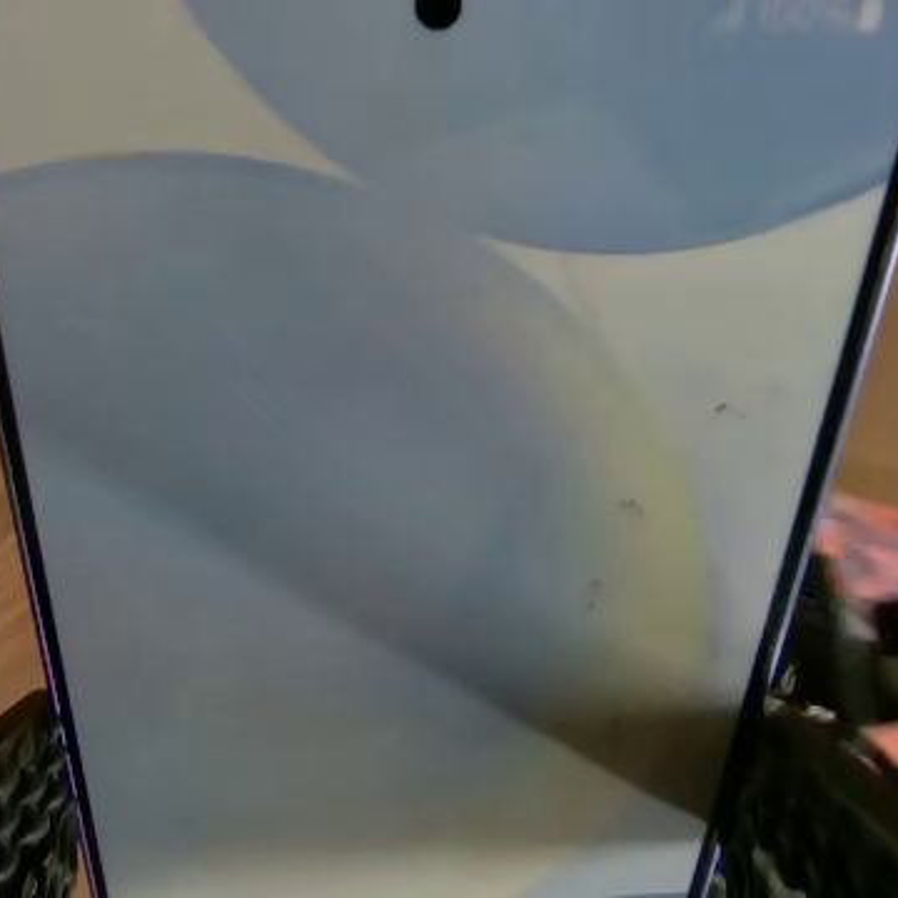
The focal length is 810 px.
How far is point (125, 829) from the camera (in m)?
0.094
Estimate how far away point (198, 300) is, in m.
0.069
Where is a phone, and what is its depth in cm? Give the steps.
Location: (430, 260)
Endpoints: (3, 449), (836, 449)
Apparent size = 836 - 3 = 833 px
Real size ≈ 7.6 cm
Depth = focal length · real size / apparent size = 810 · 7.6 / 833 = 7.4 cm
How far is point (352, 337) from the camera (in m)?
0.071
